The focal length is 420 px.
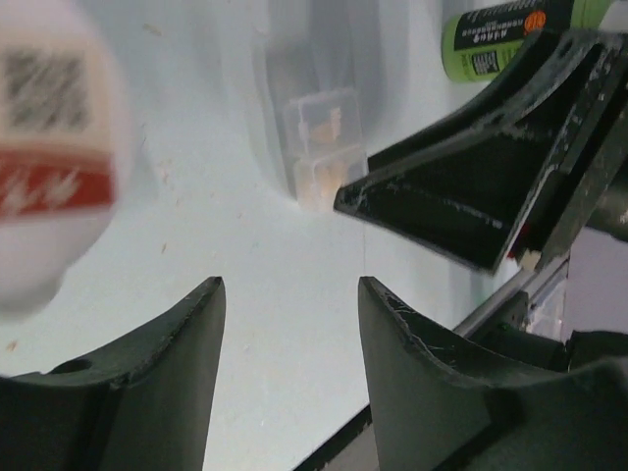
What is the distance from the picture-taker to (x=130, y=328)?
0.545 ft

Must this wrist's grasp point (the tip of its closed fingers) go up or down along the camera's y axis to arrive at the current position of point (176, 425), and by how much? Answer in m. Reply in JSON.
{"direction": "down", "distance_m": 0.020}

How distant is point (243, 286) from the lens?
207mm

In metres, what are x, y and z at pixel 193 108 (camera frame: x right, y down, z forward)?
(-0.050, -0.053, 0.173)

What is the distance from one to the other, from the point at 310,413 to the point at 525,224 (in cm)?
16.5

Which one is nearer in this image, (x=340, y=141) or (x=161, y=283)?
(x=161, y=283)

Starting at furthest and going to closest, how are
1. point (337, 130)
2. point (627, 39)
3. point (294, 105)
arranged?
point (337, 130), point (294, 105), point (627, 39)

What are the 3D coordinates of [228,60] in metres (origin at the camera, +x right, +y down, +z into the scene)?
(-0.038, -0.076, 0.182)

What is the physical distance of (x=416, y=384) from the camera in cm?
7.8

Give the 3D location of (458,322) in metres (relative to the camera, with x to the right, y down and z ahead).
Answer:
(0.136, 0.082, 0.404)

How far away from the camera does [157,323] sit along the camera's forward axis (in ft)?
0.328

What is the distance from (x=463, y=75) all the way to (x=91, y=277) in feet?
0.931

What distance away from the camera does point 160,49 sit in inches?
6.29

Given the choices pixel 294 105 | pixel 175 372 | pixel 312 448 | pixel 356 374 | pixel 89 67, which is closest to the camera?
pixel 89 67

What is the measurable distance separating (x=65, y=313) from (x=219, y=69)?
115mm

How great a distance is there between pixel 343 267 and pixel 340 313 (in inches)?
1.16

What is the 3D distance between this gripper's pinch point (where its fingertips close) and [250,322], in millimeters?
73

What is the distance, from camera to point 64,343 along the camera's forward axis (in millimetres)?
148

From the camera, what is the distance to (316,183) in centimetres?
23.4

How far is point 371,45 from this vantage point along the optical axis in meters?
0.252

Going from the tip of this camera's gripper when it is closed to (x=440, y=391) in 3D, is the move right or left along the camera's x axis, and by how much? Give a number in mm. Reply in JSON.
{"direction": "right", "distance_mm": 27}

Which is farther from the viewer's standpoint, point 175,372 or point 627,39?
point 627,39

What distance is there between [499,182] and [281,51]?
0.118 meters

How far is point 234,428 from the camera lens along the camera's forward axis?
0.704 feet

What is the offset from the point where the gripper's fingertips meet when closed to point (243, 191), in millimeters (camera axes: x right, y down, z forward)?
(-25, -40, 50)

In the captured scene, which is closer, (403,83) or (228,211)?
(228,211)

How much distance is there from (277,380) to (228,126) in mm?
138
